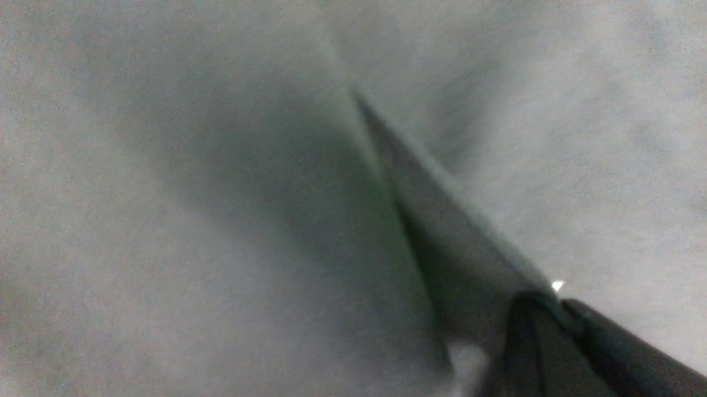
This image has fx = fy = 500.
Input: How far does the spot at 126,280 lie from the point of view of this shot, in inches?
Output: 5.1in, roughly.
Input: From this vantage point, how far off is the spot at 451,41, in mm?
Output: I'd estimate 123mm.
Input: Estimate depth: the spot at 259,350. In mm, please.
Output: That's 133mm.
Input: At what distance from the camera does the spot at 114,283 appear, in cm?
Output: It's roughly 12.9cm from the lens.
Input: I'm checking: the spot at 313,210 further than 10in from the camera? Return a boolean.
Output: False
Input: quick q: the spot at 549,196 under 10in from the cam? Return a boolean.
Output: True
